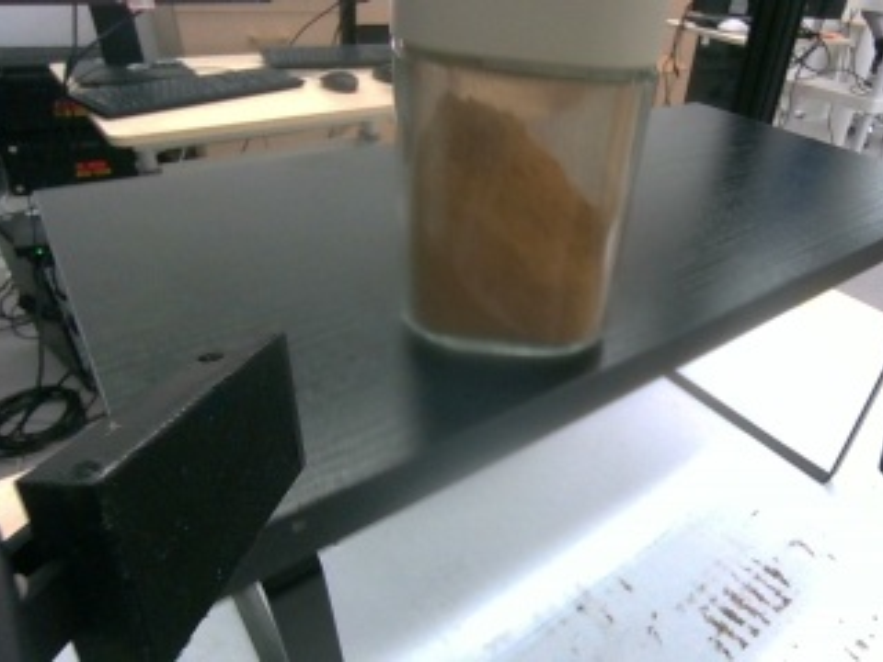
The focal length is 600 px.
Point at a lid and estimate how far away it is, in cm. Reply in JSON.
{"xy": [589, 34], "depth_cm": 11.5}
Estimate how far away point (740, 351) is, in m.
0.562
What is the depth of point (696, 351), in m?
0.191
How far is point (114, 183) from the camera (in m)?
0.234
